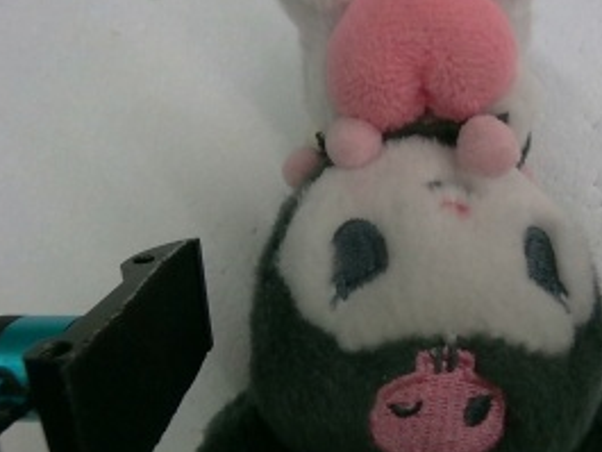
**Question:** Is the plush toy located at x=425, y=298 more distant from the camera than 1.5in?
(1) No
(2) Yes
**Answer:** 2

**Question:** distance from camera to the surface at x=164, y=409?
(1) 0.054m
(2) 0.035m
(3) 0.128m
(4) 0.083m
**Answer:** 4

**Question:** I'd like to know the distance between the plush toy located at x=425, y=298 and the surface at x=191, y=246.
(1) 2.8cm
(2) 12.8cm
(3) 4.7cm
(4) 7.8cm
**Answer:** 3

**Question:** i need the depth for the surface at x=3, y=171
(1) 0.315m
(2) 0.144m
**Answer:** 2

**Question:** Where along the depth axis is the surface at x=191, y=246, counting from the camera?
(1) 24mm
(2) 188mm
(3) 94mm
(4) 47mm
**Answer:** 3

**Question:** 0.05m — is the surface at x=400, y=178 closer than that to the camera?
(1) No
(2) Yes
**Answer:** 1

